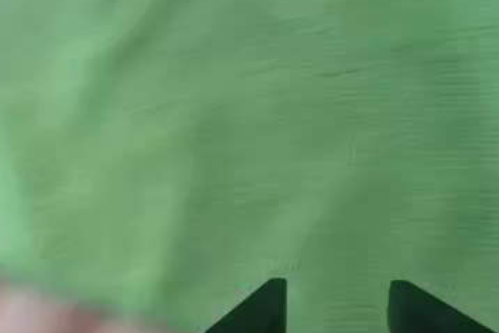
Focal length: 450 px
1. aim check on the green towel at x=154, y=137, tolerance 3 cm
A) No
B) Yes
A)
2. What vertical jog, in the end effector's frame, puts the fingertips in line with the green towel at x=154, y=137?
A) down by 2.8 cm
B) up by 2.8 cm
B)
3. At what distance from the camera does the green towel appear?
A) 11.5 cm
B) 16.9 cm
B)
